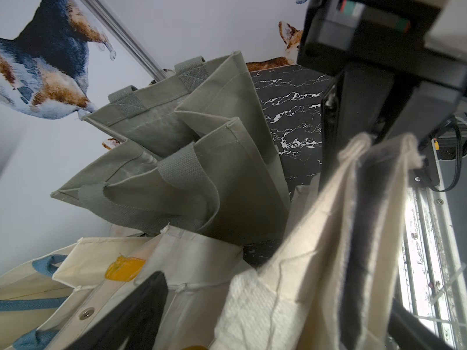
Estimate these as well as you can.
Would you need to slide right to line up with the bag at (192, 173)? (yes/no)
No

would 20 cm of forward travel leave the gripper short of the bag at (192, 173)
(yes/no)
No

